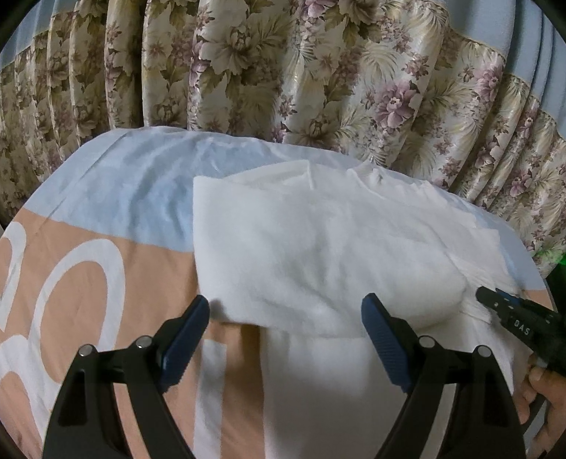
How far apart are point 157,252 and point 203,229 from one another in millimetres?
46

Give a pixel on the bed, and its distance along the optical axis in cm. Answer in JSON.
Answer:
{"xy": [118, 199], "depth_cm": 19.5}

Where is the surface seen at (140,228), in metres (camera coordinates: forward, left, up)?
(0.178, 0.130, 0.002)

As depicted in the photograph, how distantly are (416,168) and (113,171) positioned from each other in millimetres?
698

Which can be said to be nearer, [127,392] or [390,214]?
[127,392]

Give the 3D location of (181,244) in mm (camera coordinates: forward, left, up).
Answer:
(176, 85, -13)

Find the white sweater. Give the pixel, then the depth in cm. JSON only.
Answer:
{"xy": [321, 250], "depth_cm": 18.6}

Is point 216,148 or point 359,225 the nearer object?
point 359,225

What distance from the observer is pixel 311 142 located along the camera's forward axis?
56.2 centimetres

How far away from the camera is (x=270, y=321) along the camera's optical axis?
135mm

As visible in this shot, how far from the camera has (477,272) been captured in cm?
21.8

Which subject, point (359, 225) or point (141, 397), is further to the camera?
point (359, 225)

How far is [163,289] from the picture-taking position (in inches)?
5.72

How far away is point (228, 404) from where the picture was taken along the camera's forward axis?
10.2cm

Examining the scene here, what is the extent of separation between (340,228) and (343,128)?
1.457ft

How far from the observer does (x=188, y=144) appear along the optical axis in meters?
0.285

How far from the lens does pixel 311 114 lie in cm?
49.0

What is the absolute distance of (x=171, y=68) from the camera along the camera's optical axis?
1.336 ft

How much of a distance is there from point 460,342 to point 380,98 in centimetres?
49.1
